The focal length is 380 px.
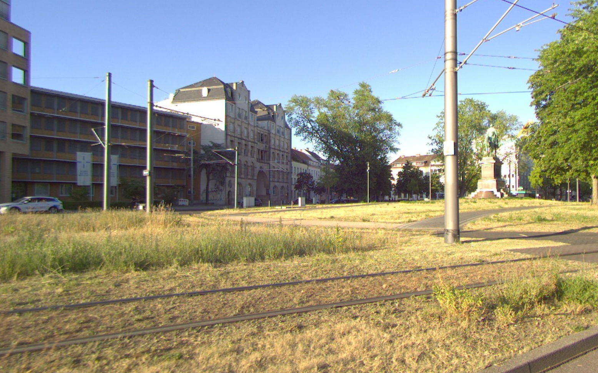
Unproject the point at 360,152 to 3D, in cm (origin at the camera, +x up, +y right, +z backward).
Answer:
(571, 1057, -6445)

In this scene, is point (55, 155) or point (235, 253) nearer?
point (235, 253)

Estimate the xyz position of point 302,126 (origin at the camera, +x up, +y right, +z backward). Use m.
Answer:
(10.24, 0.73, -68.02)

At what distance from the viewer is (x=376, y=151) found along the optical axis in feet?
237

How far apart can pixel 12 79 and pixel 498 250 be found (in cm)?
5899

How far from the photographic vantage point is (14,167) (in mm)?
55173

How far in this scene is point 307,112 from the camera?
66.7 m

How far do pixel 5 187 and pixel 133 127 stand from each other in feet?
71.8

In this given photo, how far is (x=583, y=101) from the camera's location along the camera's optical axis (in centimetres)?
2654

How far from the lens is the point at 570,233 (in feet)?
46.0

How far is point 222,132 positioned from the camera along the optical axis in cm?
7562

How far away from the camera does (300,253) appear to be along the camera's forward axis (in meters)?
9.40

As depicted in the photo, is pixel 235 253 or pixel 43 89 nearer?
pixel 235 253

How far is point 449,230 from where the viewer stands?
11.4 metres

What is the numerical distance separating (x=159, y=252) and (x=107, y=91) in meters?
28.4

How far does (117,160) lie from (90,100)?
31.8 ft

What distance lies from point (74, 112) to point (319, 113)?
37.9 metres

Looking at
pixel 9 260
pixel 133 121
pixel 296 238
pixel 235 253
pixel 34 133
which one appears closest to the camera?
pixel 9 260

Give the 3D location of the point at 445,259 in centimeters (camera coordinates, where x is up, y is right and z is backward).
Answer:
(-158, 330, -836)

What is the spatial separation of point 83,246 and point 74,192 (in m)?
49.6

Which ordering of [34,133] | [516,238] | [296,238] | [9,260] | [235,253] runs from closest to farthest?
[9,260] → [235,253] → [296,238] → [516,238] → [34,133]

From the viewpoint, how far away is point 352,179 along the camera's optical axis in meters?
68.4

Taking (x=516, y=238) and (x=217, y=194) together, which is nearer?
(x=516, y=238)
